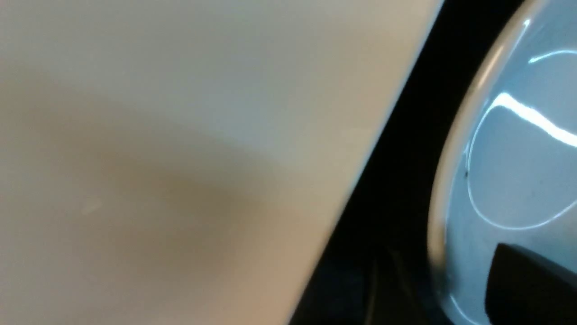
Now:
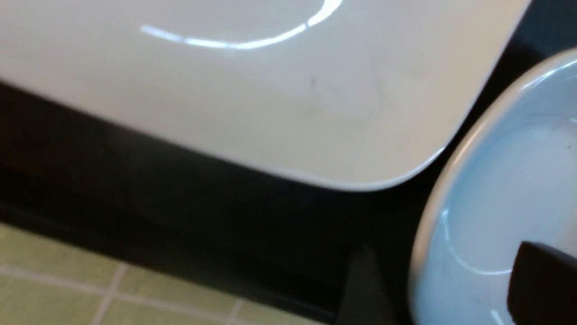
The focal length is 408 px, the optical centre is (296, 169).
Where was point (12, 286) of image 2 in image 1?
out of view
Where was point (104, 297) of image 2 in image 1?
out of view
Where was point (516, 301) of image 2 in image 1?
on the gripper
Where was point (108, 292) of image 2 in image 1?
out of view
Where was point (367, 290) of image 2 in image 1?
on the gripper
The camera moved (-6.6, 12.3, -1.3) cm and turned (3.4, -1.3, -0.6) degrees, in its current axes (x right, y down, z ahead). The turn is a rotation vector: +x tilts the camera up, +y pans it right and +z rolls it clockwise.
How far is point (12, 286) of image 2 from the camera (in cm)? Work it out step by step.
In image 1: out of view, so can't triangulate
Depth ≈ 12.3 cm
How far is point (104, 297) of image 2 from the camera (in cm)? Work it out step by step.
In image 1: out of view, so can't triangulate
Depth ≈ 13.3 cm
